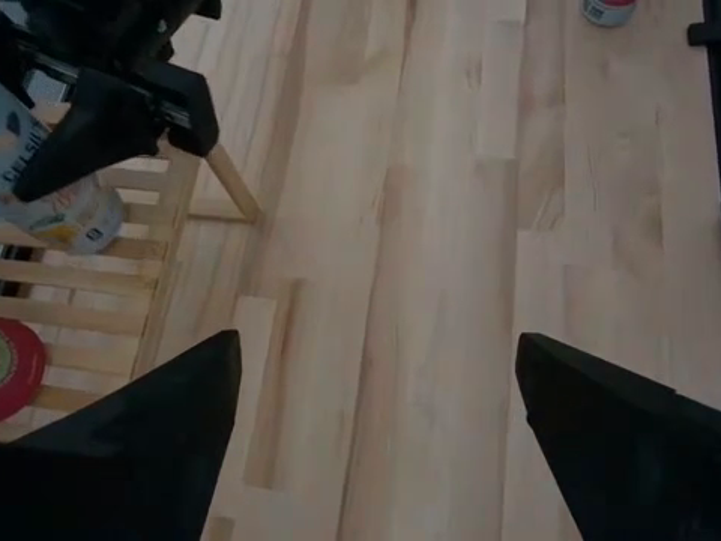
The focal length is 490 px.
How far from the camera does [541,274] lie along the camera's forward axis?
0.49 meters

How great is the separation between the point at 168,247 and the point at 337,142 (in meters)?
0.27

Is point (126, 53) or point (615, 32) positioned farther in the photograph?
point (615, 32)

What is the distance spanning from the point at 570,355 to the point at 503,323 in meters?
0.40

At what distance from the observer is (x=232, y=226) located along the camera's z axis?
0.53 meters

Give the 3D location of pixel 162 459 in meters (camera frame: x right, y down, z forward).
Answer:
(-0.028, 0.027, 0.067)

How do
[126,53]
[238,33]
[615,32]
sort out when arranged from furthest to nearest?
[238,33] > [615,32] > [126,53]

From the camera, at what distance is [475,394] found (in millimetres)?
455

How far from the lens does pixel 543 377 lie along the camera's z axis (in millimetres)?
96

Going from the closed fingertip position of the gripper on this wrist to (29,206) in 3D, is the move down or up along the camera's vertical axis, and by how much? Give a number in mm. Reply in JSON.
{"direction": "up", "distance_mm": 54}

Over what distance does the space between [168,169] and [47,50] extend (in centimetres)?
10.6

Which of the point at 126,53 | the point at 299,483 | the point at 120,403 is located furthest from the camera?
the point at 299,483

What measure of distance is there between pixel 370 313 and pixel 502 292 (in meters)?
0.13

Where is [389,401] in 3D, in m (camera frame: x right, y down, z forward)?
(0.027, 0.123, 0.457)

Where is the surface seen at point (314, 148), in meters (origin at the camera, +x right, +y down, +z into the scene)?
(-0.053, -0.139, 0.552)

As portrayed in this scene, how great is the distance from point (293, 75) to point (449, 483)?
0.48 meters

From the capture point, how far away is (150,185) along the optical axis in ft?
1.15

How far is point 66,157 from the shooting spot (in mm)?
249

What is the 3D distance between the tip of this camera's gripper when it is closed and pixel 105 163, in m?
0.24

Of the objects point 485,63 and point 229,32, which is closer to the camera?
point 485,63

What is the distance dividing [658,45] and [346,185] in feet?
1.29

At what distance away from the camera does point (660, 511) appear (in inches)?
2.65

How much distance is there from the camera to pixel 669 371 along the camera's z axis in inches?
17.75

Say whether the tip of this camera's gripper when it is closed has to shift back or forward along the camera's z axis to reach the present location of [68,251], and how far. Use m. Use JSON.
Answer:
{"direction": "forward", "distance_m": 0.191}

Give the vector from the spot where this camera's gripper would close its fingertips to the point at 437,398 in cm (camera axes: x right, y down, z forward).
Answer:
(6.5, 10.0, 34.6)

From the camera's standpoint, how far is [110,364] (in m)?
0.31

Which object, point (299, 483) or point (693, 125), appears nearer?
point (299, 483)
